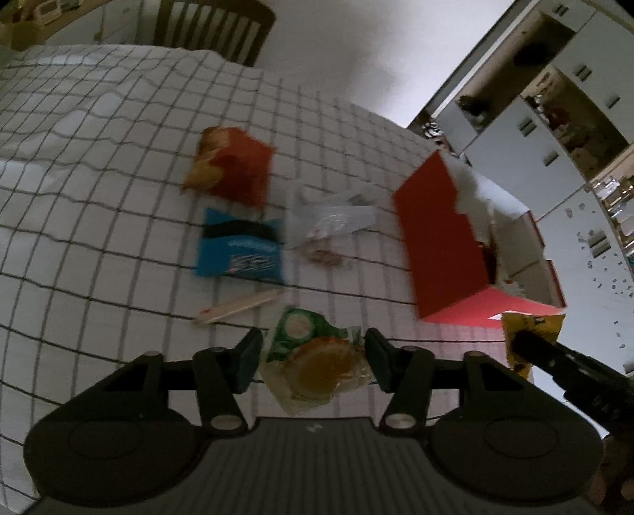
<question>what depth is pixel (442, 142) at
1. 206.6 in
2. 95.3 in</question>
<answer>2.</answer>
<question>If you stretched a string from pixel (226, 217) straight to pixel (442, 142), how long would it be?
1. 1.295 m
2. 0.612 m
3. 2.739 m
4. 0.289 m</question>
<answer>3.</answer>
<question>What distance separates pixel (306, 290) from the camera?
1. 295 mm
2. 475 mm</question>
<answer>1.</answer>
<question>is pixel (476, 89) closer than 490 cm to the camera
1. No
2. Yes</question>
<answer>2.</answer>
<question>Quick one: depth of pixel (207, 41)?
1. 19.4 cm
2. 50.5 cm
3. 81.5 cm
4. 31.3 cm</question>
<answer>3.</answer>
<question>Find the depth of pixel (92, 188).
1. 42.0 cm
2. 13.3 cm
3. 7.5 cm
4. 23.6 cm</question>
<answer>4.</answer>
